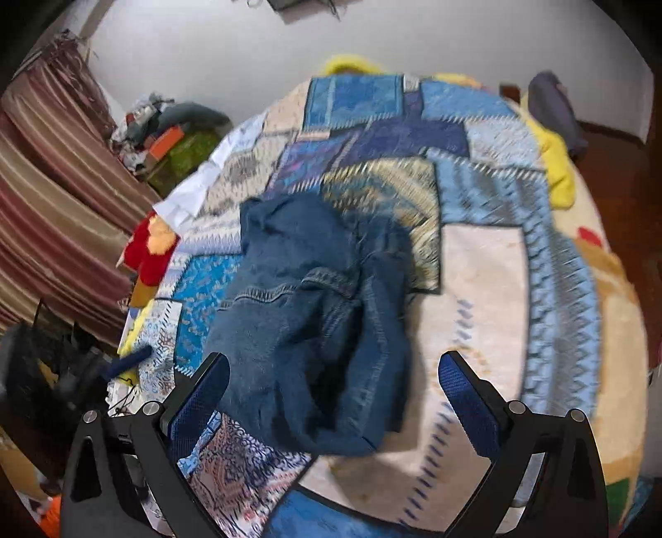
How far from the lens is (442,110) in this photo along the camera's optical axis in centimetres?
38.7

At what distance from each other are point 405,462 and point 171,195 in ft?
2.831

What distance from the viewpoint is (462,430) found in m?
0.167

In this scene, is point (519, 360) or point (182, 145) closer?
point (519, 360)

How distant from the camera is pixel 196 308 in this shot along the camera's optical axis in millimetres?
439

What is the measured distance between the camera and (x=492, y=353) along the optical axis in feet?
0.631

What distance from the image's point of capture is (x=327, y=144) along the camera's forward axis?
1.688 feet

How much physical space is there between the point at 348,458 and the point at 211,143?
1.871m

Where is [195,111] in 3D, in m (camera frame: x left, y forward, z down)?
(0.860, 1.153, -1.051)

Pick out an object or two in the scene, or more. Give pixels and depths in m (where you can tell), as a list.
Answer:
- patchwork bedspread (480, 289): 0.215 m
- yellow blanket (558, 165)

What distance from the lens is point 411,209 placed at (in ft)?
0.933

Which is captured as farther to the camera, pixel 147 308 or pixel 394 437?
pixel 147 308

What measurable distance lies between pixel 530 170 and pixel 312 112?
1.738 feet

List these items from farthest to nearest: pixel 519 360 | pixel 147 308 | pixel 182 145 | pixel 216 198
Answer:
pixel 182 145 → pixel 216 198 → pixel 147 308 → pixel 519 360

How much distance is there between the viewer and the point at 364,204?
0.311 meters

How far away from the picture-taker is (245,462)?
0.207 meters

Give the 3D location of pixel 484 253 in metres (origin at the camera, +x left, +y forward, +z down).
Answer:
(-0.152, 0.222, -0.026)

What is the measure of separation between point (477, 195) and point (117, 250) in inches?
75.37
